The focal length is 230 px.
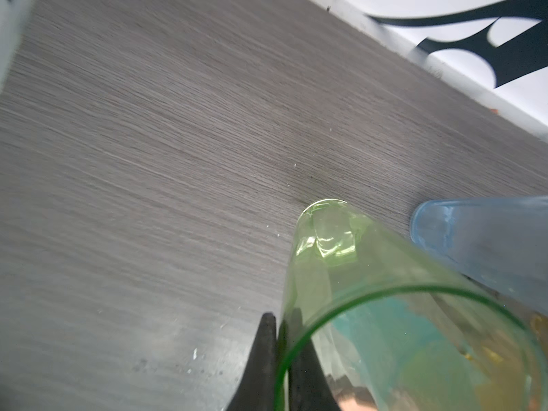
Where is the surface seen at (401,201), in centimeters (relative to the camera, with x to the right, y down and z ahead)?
(15.2, -0.5, 27.0)

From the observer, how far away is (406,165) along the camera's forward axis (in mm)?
268

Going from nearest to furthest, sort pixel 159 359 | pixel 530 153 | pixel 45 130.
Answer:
1. pixel 45 130
2. pixel 159 359
3. pixel 530 153

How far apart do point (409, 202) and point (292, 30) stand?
22.6cm

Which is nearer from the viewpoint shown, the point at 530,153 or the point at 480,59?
the point at 480,59

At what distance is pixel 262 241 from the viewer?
0.824ft

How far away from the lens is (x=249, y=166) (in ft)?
0.800

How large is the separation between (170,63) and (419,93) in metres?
0.278

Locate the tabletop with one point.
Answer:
[122, 178]

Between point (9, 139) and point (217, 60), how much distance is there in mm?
202

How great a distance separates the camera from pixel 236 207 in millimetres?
245

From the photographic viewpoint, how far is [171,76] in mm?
228

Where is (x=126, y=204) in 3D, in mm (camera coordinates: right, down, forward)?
(-145, -1, 231)

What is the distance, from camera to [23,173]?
0.217 meters

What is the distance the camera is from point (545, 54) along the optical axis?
0.230m

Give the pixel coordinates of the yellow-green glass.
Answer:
(335,271)

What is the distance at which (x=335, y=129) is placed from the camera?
253 mm

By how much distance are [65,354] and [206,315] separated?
5.33 inches

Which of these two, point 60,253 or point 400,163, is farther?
point 400,163
